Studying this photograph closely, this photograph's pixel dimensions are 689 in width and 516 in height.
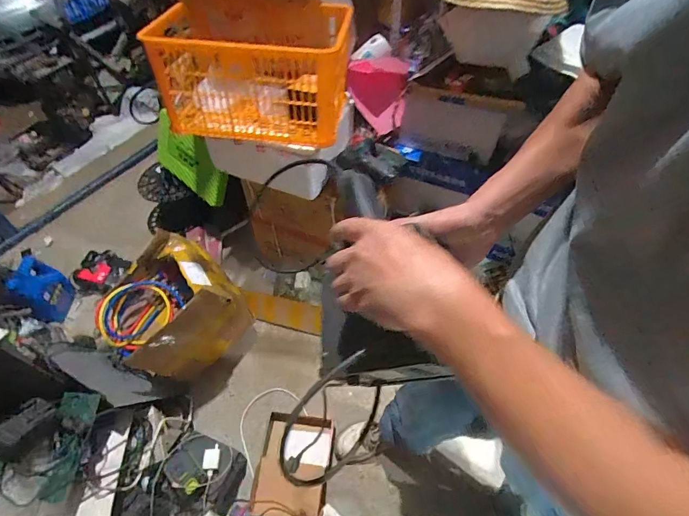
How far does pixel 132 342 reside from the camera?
121.1 centimetres

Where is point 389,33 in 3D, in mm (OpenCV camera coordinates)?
(182, -938, 1629)

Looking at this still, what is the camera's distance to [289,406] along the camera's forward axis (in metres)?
1.278

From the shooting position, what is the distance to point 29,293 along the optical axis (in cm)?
137.0

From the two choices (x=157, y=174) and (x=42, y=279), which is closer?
(x=42, y=279)

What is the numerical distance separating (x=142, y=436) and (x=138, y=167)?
1530mm

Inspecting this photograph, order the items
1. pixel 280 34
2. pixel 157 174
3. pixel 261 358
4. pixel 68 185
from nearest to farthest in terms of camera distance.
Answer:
pixel 280 34, pixel 261 358, pixel 157 174, pixel 68 185

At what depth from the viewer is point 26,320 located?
4.377 ft

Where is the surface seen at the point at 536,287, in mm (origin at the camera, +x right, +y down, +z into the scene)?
(218, 34, 450)

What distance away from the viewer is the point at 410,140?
1343mm

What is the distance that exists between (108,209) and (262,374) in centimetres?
142.4

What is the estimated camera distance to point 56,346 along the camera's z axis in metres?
1.145

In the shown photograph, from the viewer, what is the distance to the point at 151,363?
43.83 inches

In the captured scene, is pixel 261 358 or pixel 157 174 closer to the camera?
pixel 261 358

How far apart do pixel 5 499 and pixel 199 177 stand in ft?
3.991

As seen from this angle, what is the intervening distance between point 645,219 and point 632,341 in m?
0.086

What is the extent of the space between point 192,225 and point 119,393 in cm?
92.8

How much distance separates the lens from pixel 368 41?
1.436 meters

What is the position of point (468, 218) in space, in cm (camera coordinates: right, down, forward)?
(13.8, -4.4, 44.0)

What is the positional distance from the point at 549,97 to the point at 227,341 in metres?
1.244

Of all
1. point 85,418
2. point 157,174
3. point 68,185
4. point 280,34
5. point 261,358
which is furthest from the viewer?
point 68,185

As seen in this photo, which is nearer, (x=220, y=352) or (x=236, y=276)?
(x=220, y=352)

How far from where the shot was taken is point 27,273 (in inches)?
53.95
